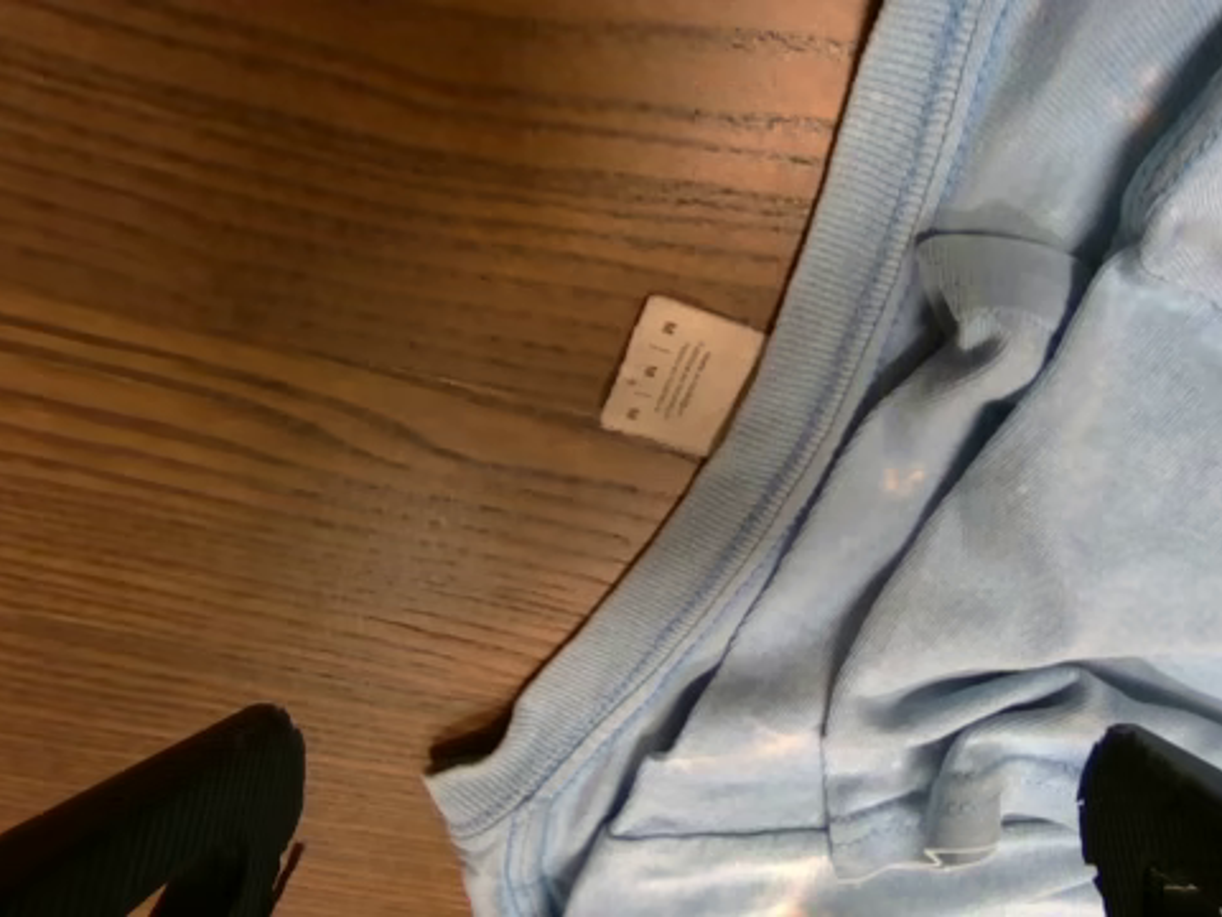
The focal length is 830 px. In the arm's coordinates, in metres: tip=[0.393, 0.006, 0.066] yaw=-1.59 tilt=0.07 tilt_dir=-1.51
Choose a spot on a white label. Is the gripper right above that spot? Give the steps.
White label: pixel (691, 352)
Going straight down, the gripper lands at: (668, 469)
Error right in the picture ≈ 0.005 m
Error up in the picture ≈ 0.024 m
Picture right, in the arm's axes = (cos(yaw), sin(yaw)) = (cos(-1.59), sin(-1.59)) = (-0.019, -1.000)
Picture up, in the arm's axes = (-sin(yaw), cos(yaw)) = (1.000, -0.019)
Move = error right × picture right + error up × picture up = 0.005 × (-0.019, -1.000) + 0.024 × (1.000, -0.019) = (0.024, -0.005) m
New position = tip + move = (0.393, 0.006) + (0.024, -0.005) = (0.417, 0.001) m
Distance to move = √(0.024² + (-0.005)²) = 0.025 m
Lined up (within 0.02 m)? 0.025 ≥ 0.02, so no
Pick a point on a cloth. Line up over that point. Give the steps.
Cloth: pixel (1098, 495)
Going straight down, the gripper lands at: (668, 469)
Error right in the picture ≈ 0.084 m
Error up in the picture ≈ -0.003 m
Picture right, in the arm's axes = (cos(yaw), sin(yaw)) = (cos(-1.59), sin(-1.59)) = (-0.019, -1.000)
Picture up, in the arm's axes = (-sin(yaw), cos(yaw)) = (1.000, -0.019)
Move = error right × picture right + error up × picture up = 0.084 × (-0.019, -1.000) + (-0.003) × (1.000, -0.019) = (-0.005, -0.084) m
New position = tip + move = (0.393, 0.006) + (-0.005, -0.084) = (0.388, -0.078) m
Distance to move = √((-0.005)² + (-0.084)²) = 0.084 m
Lined up already (within 0.02 m)? 0.084 ≥ 0.02, so no
